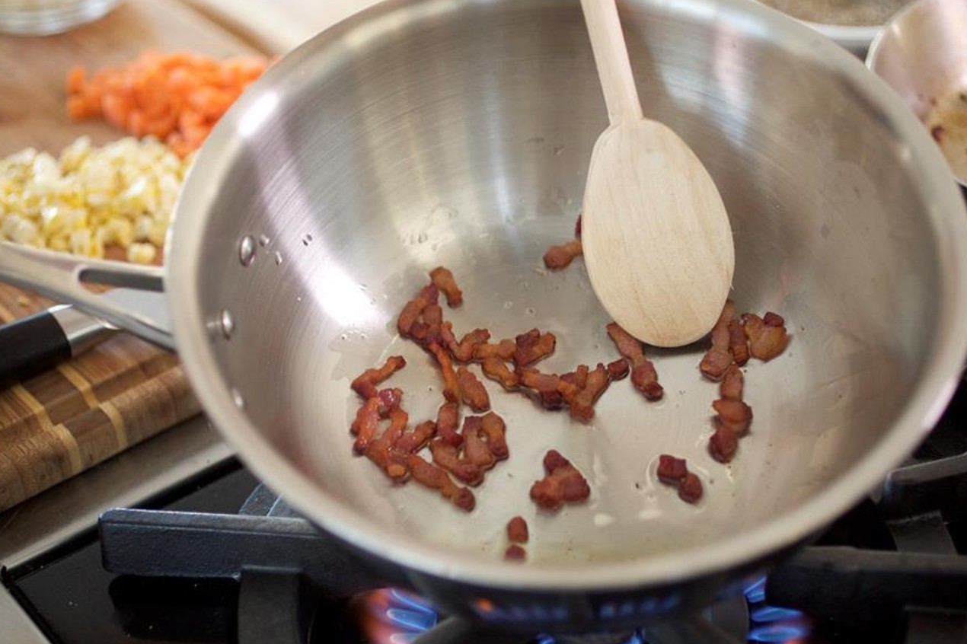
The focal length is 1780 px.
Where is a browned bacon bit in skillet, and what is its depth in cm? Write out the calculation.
Position in the image: (719, 345)
Endpoints: (712, 380), (729, 301)
Size in the image = √((729 − 712)² + (380 − 301)²) = 81 px
Actual size ≈ 2.6 cm
Depth = focal length × actual size / size in the image = 1780 × 2.6 / 81 = 57.1 cm
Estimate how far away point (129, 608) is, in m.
0.527
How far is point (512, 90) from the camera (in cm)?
60.1
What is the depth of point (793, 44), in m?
0.542
